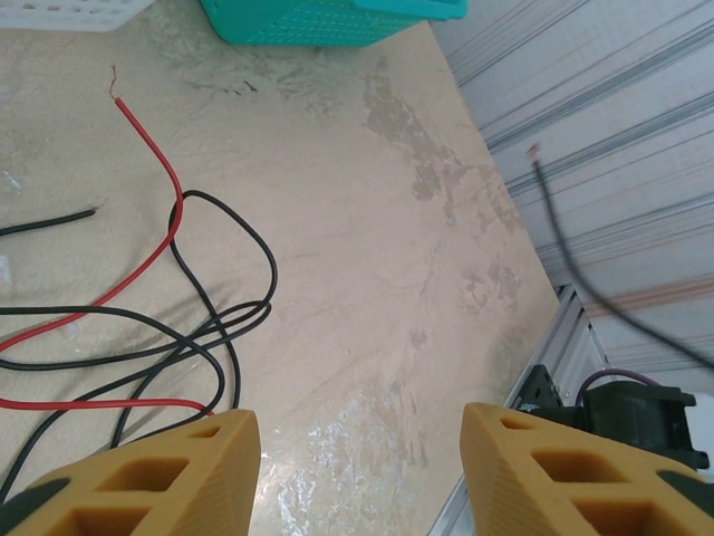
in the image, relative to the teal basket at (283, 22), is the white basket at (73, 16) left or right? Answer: left
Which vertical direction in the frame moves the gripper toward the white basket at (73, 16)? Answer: up
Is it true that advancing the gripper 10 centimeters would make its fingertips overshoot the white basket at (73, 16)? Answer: No
